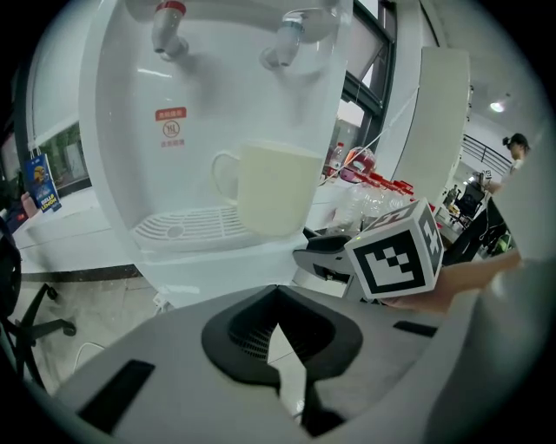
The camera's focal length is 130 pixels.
Which one is more distant from the lens: the cream ceramic mug at (266,187) or the slotted white drip tray at (187,226)? Reply in plain English. It would be the slotted white drip tray.
Find the depth of the small red label at (171,130). Reply in plain English. I'd say 10.2 centimetres.
For this image, determine the depth of the point at (271,137). Reply in plain English. About 14.8 centimetres.
What's the camera depth reading for the point at (159,182)? Reply in plain English. 12.5 centimetres.
